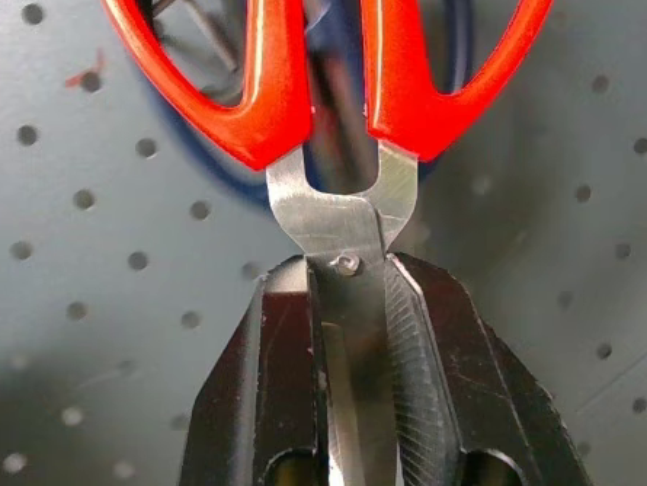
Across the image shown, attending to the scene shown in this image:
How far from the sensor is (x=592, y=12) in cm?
19.3

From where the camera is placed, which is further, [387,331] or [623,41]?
[623,41]

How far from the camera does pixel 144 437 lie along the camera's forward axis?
0.201m

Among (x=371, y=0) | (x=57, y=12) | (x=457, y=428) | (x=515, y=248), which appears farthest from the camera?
(x=515, y=248)

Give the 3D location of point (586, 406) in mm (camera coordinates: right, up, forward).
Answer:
(100, -62, 224)

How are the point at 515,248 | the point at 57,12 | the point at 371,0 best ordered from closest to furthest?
the point at 371,0
the point at 57,12
the point at 515,248

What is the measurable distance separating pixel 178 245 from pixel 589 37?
155 mm

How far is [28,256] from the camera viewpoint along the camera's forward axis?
185 mm

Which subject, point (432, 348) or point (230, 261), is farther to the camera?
point (230, 261)

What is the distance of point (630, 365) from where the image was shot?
0.223 meters

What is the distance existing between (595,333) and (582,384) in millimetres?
20

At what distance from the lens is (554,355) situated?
0.714 feet

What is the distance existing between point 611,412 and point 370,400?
0.559 ft

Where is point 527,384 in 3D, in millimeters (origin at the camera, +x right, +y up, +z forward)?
(24, -17, 70)

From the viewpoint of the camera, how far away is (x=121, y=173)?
18.3cm

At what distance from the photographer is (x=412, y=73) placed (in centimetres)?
8.9

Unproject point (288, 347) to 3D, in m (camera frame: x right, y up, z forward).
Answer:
(-0.004, -0.013, 0.072)

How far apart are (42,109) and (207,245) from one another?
6.8cm

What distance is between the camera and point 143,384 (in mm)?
197

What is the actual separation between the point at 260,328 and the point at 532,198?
153mm

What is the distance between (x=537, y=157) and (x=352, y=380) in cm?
13.4

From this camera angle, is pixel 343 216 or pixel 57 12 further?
pixel 57 12

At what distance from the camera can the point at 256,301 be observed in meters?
0.080
